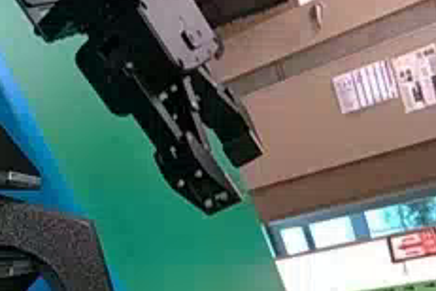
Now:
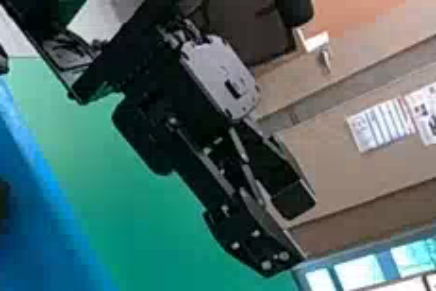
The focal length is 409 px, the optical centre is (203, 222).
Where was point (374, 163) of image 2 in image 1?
[356, 126]
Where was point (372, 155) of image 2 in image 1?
[355, 118]
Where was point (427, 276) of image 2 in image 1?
[392, 239]
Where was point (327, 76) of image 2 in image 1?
[317, 32]
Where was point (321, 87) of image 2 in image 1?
[311, 44]
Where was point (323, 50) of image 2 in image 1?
[316, 4]
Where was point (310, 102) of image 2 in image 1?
[297, 59]
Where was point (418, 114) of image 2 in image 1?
[402, 79]
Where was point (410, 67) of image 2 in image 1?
[401, 29]
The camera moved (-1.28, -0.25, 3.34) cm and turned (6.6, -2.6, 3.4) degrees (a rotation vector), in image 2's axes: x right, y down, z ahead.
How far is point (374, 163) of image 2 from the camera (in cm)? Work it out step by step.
In image 1: (356, 126)
Lens distortion: small
Without the rotation = (356, 126) rotated by (-6.6, 2.6, -3.4) degrees = (369, 164)
Shift in x = 369 - 374 = -5 px, too small to triangulate
Depth: about 226.8 cm
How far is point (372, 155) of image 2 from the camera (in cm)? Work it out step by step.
In image 1: (355, 118)
Lens distortion: small
Without the rotation = (355, 118) rotated by (-6.6, 2.6, -3.4) degrees = (368, 156)
Shift in x = 368 - 372 = -4 px, too small to triangulate
Depth: about 226.2 cm
